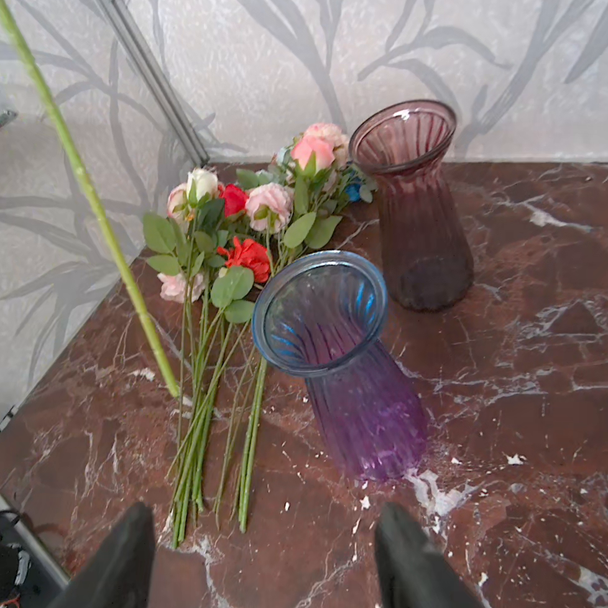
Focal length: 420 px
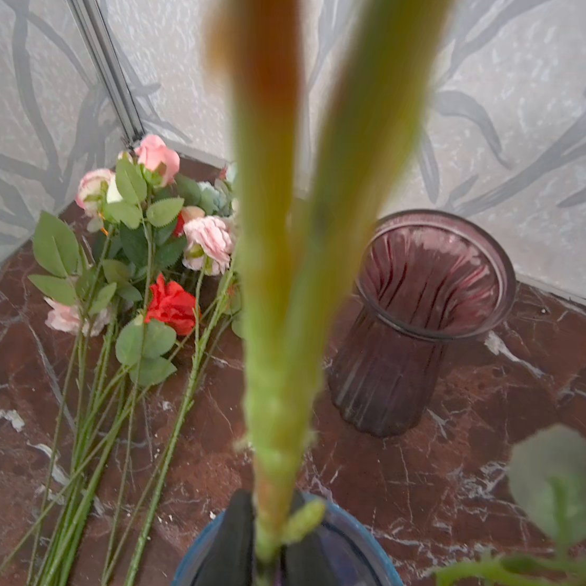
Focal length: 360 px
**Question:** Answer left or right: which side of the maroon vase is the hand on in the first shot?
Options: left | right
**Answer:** left

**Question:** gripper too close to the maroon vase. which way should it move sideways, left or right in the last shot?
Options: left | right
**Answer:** left

